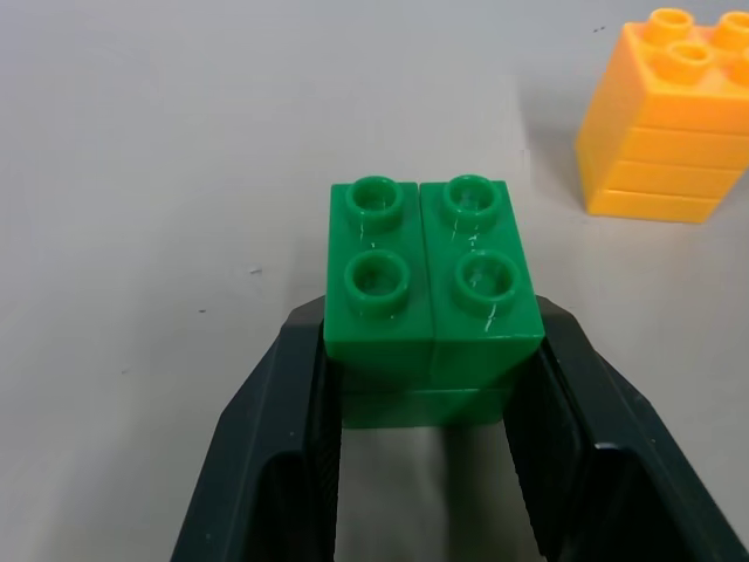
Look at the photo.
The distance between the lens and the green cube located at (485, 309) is 6.8 cm.
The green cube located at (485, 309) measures 1.6 cm across.
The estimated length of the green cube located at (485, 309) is 3.7 cm.
